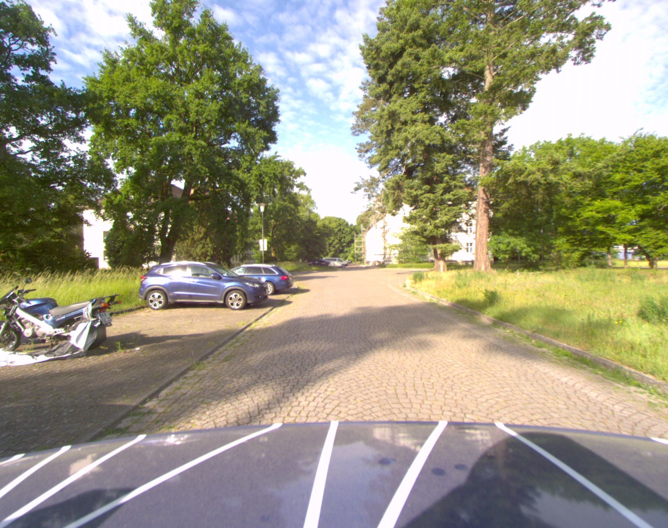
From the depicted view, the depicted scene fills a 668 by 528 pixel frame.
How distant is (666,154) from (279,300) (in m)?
30.2

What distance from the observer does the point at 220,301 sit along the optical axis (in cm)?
1045

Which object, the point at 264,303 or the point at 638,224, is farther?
the point at 638,224

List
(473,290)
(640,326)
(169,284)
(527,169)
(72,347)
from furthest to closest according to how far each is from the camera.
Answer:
(527,169) > (473,290) > (169,284) > (640,326) > (72,347)

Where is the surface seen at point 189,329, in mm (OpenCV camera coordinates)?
(-3690, 1675, 8259)

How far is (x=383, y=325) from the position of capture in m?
8.10

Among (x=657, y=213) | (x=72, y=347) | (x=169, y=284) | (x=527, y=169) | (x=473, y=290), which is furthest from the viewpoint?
(x=657, y=213)

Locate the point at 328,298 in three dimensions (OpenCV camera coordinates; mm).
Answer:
(-260, 1504, 13871)

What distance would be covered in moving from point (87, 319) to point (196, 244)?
151 feet

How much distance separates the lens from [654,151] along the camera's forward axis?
23.7 m

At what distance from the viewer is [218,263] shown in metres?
57.2

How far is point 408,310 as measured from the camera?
1048cm

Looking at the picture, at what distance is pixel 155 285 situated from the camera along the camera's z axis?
34.3 feet

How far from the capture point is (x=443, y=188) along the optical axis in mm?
21493

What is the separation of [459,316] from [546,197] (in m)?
12.0

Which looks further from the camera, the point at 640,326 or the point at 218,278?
the point at 218,278

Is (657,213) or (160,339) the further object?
(657,213)

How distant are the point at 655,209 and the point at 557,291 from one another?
21236 millimetres

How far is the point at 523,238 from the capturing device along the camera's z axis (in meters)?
20.4

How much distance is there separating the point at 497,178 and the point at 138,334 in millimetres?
18670

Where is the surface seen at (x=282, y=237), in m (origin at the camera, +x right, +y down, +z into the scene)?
(-11.29, -5.81, 69.98)

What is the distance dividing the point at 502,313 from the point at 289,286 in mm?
9533

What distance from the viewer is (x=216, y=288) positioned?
10.5 metres
